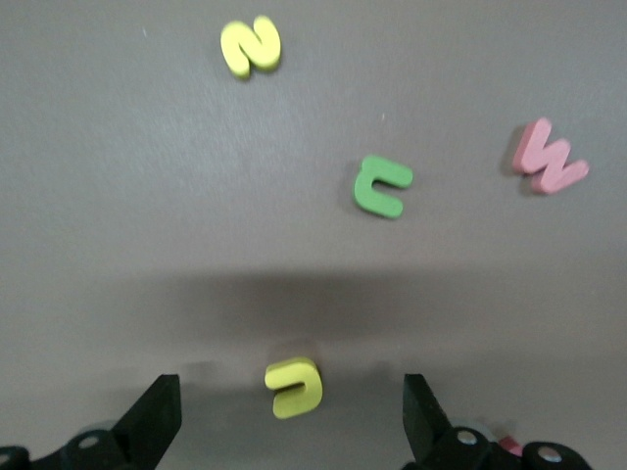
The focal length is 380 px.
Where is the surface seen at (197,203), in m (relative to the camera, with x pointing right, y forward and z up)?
(-0.053, 0.168, 0.016)

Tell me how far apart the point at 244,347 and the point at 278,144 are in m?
0.093

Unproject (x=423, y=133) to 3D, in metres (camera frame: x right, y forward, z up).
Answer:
(0.050, 0.177, 0.049)

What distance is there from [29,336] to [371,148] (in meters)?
0.172

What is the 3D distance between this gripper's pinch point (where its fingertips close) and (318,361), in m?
0.019

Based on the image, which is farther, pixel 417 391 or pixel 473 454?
pixel 417 391

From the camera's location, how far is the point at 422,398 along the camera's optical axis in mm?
128

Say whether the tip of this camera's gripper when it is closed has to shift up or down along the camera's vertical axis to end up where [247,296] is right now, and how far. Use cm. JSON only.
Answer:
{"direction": "up", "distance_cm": 3.6}

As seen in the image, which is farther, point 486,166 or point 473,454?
point 486,166

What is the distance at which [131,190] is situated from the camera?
164 millimetres

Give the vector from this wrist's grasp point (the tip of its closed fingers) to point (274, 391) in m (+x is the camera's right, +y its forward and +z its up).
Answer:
(-0.009, 0.013, -0.009)

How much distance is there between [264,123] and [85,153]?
7.7 cm

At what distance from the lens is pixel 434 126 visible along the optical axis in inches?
6.97

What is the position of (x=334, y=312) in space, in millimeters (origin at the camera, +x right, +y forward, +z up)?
(8, 178, -34)

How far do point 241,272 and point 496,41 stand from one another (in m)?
0.161

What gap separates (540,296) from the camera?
7.42 inches

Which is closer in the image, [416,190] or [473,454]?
[473,454]

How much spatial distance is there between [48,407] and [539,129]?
0.833 ft

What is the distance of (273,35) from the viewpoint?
0.160m

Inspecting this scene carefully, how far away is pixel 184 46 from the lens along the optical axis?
163 millimetres

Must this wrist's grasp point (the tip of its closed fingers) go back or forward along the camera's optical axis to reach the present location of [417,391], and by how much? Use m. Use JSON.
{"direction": "back", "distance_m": 0.032}

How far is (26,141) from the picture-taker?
15.8 cm

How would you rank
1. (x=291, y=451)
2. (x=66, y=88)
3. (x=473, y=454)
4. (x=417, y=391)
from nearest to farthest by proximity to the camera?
(x=473, y=454) < (x=417, y=391) < (x=66, y=88) < (x=291, y=451)

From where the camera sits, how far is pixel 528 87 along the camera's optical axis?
7.11 inches

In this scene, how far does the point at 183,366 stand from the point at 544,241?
183mm

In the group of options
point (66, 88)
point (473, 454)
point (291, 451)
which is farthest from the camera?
point (291, 451)

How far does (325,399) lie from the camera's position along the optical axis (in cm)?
18.0
